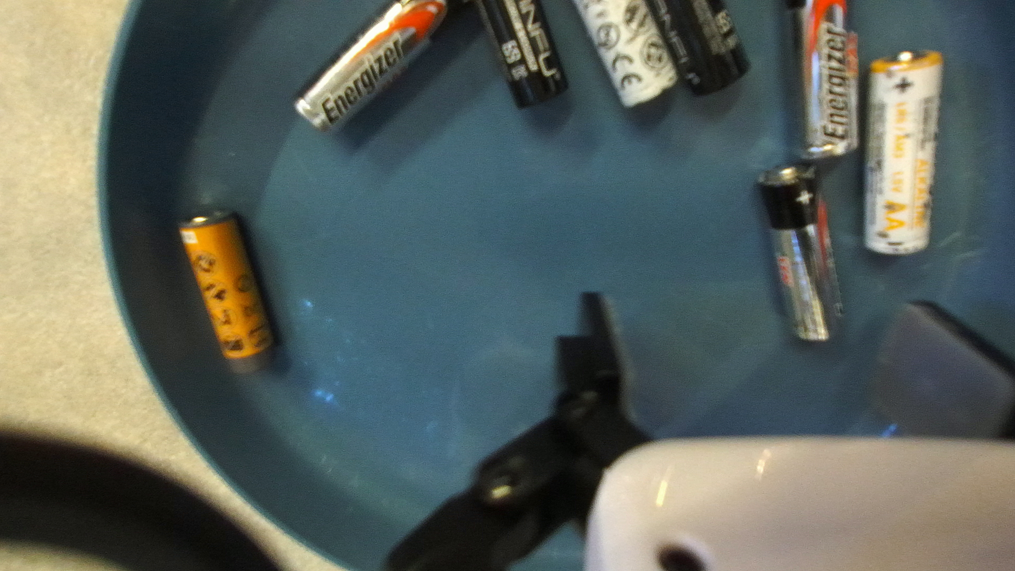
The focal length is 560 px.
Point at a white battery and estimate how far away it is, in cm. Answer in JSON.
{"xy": [904, 103], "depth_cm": 13.2}
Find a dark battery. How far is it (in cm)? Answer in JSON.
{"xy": [505, 28], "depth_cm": 12.8}
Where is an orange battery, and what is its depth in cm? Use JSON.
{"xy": [209, 232], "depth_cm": 15.2}
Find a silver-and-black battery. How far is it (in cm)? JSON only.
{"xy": [794, 205], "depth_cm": 14.3}
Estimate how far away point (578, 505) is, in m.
0.10
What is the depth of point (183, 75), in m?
0.14
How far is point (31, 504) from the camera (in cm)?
21.9
